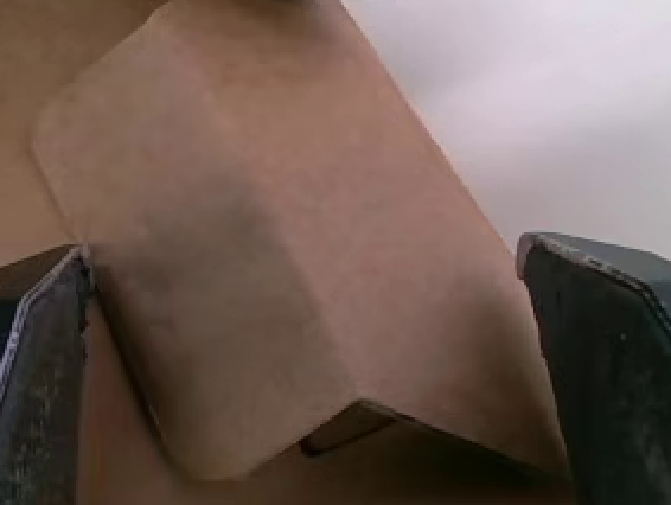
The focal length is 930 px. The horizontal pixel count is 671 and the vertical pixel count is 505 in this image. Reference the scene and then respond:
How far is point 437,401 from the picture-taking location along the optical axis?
93 millimetres

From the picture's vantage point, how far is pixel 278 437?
3.48 inches

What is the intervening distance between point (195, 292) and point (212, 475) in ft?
0.06

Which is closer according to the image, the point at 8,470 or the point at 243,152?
the point at 8,470

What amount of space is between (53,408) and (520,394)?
4.9 cm

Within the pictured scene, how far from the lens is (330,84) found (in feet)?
0.37

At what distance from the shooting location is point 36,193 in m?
0.11

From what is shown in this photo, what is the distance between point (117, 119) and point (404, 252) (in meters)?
0.04

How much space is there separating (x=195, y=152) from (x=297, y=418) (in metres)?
0.03

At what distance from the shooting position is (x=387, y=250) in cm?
10.0

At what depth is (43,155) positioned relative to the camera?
0.362 feet

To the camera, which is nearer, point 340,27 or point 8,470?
point 8,470

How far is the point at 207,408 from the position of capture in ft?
0.30

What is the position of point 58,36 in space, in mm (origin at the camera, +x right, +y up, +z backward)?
(-36, 28, -119)

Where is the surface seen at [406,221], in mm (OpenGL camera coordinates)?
(8, 3, -104)

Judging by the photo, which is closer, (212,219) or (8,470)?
(8,470)

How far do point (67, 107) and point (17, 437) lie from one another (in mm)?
53

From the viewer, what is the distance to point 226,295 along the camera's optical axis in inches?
3.72

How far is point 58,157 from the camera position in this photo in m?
0.11

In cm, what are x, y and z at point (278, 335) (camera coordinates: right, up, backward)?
(-0.6, -0.8, -9.1)
